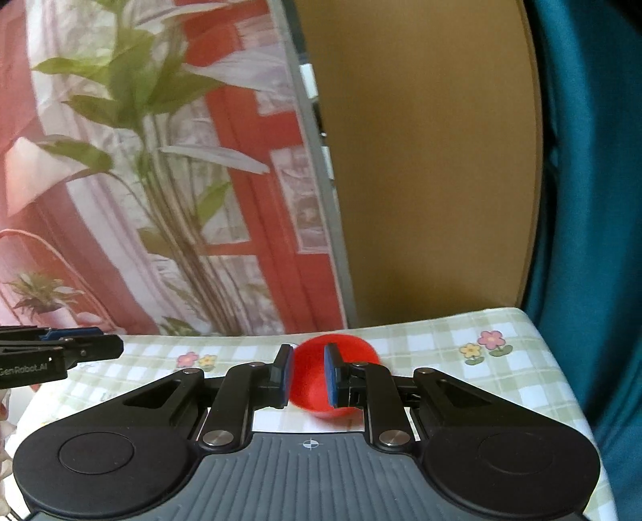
> Report the depth value at the red bowl. (Unit: mm)
359
> How far is the spot at (467, 110) from where the picture was taken? (Unit: mm)
280
